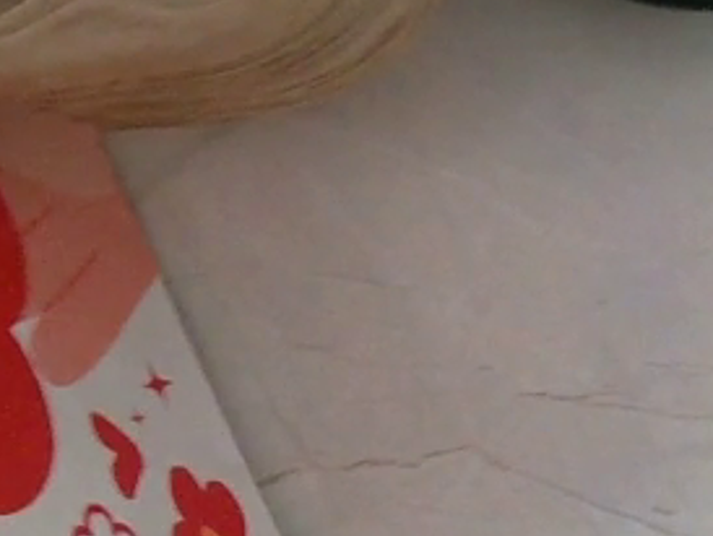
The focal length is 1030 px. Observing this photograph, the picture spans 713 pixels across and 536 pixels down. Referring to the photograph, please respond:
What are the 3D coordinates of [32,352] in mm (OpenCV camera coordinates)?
(-58, 15, 184)

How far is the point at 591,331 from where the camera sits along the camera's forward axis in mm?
216

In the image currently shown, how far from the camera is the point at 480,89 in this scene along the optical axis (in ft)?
0.731

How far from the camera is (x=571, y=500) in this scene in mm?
216

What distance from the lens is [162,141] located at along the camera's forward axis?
24.2cm

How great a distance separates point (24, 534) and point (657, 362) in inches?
5.05

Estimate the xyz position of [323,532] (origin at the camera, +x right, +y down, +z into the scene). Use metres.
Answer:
(-0.007, 0.060, 0.230)

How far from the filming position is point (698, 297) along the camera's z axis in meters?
0.210

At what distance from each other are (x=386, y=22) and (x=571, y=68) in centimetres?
6.0

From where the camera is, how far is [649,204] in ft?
0.700

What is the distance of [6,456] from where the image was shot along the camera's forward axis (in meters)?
0.166

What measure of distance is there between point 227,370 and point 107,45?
0.097 metres

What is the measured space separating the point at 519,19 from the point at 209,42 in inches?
3.49

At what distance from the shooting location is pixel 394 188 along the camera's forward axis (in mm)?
227

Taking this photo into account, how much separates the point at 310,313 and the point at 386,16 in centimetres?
8.1

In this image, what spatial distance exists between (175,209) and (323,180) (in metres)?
0.037

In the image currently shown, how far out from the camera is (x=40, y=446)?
6.85 inches

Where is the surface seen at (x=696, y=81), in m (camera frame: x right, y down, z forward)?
(0.070, -0.038, 0.211)
